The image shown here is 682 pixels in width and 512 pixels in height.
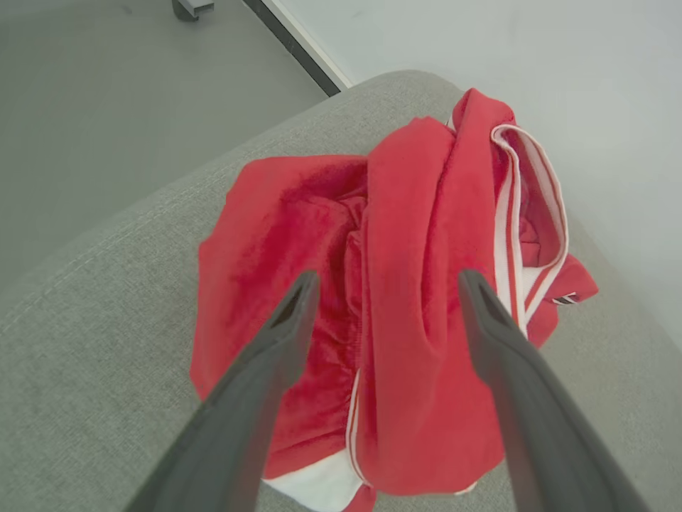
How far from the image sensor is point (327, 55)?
0.606m

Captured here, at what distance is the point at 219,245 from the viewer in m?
0.178

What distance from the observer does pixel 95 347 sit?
0.636 feet

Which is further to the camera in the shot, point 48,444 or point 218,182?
point 218,182

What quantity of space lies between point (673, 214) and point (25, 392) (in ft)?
2.201

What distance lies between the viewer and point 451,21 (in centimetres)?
44.5

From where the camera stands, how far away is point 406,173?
0.561ft

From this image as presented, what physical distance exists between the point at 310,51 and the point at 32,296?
0.590 metres

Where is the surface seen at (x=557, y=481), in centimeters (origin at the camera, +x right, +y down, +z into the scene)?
(3.6, 3.8, 5.0)

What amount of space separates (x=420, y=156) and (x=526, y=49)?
372mm

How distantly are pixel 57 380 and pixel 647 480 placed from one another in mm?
437

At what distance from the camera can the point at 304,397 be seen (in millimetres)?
165

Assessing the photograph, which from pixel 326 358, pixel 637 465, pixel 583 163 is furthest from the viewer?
pixel 583 163

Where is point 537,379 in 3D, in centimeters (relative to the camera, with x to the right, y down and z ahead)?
(4.0, 2.5, 6.3)

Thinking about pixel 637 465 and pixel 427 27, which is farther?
pixel 427 27

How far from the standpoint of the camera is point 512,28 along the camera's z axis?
40.4 cm

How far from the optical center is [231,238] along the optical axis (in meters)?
0.177

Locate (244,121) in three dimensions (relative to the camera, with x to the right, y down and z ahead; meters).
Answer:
(-0.166, -0.237, 0.631)

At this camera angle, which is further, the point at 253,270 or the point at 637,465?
the point at 637,465

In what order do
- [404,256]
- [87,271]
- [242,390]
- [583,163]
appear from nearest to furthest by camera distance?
[242,390] → [404,256] → [87,271] → [583,163]

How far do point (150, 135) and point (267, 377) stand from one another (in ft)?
2.043

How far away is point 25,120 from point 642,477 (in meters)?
0.871

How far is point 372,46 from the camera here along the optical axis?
0.539m
